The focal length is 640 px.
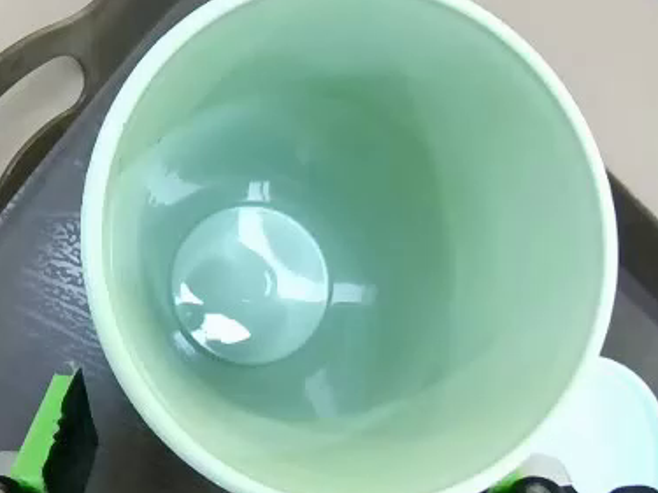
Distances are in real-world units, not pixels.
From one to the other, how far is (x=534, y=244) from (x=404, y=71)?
43 millimetres

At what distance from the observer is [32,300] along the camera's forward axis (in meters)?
0.228

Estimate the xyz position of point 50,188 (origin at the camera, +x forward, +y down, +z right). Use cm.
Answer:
(23.4, -2.2, -10.9)

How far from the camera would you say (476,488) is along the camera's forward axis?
8.6 cm

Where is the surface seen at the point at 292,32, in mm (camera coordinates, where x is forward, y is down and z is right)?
(112, -39, -6)

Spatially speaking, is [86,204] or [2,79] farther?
[2,79]

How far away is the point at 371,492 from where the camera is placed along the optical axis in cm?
9.8

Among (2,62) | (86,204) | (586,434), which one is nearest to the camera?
(86,204)

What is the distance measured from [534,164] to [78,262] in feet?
0.591

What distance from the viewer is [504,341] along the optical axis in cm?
12.5

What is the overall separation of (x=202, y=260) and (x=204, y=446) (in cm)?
14.7

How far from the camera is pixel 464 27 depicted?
0.106 meters

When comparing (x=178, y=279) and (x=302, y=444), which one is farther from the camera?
(x=178, y=279)

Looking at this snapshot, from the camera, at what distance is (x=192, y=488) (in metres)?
0.235

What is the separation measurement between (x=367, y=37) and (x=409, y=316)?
0.257ft

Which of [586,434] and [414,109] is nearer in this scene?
[414,109]

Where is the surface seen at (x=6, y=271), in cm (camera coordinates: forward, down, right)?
(22.6, 1.1, -12.5)

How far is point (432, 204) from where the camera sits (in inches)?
6.05

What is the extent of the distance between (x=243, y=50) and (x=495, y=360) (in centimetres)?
7.7

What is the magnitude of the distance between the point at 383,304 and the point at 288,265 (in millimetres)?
59

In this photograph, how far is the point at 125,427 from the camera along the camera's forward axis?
232 mm

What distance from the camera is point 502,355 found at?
4.84 inches

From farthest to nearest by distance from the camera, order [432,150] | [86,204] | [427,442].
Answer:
[432,150], [427,442], [86,204]
